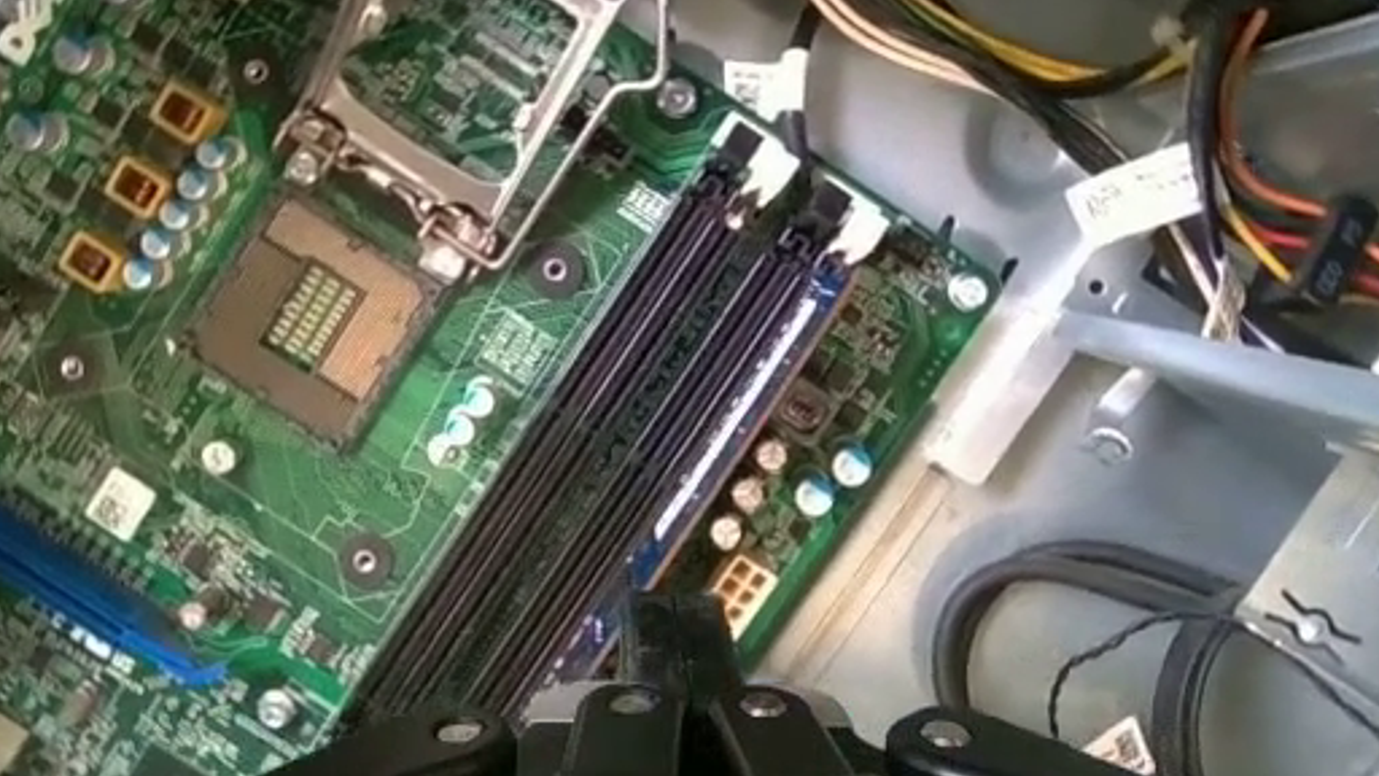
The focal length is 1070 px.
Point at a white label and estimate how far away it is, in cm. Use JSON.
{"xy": [1148, 192], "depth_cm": 19.2}
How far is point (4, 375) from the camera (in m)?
0.228
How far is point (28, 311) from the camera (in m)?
0.225
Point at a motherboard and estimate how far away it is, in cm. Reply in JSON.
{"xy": [267, 297], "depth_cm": 22.2}
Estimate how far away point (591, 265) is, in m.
0.222
